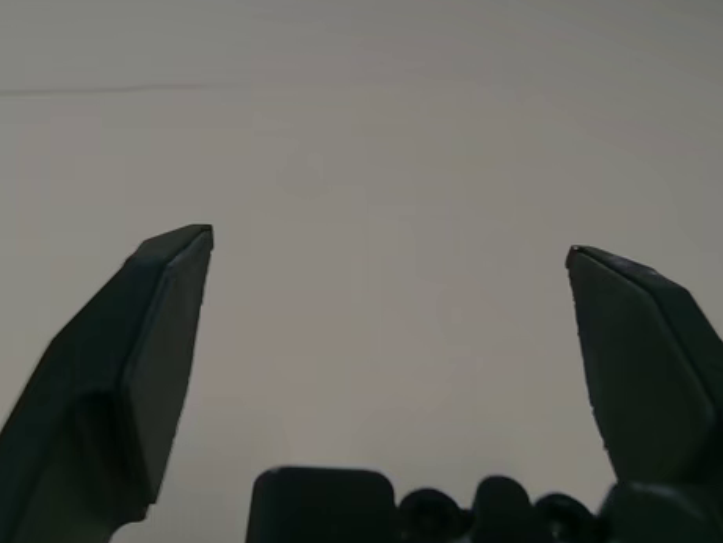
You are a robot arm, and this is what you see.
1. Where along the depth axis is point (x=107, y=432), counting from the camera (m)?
About 0.078m.
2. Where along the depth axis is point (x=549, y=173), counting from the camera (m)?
About 0.353m.
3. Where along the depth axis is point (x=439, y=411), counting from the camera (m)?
About 0.220m.
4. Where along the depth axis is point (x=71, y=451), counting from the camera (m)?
About 0.072m.
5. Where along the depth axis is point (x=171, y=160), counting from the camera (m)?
About 0.336m.
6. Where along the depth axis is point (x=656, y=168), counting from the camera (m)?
About 0.369m.
